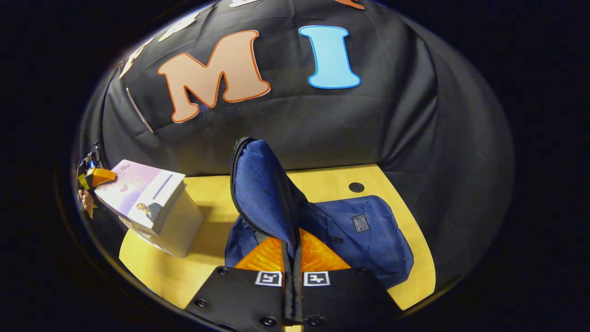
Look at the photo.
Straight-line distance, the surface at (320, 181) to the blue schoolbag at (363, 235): 296 mm.
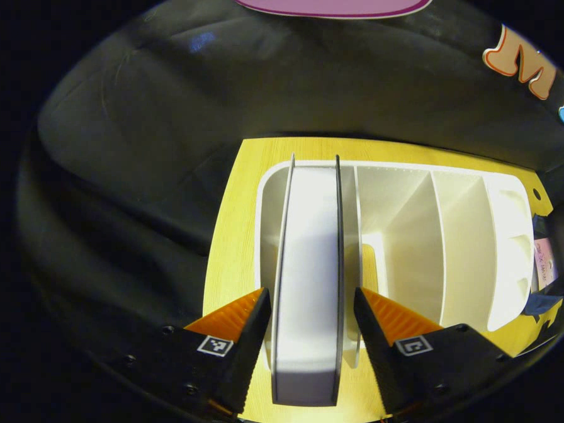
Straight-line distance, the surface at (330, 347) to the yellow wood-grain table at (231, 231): 292 mm.
